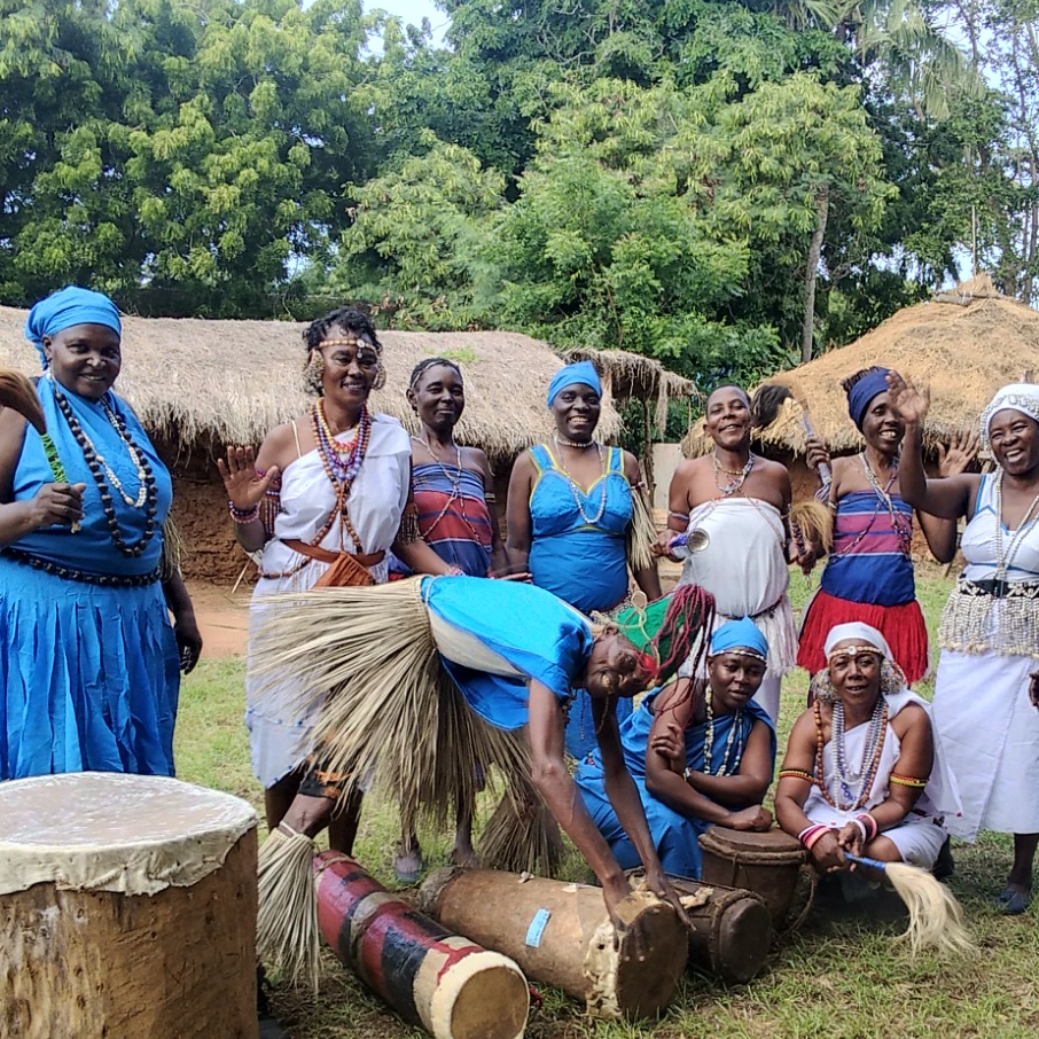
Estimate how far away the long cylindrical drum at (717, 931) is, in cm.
378.7
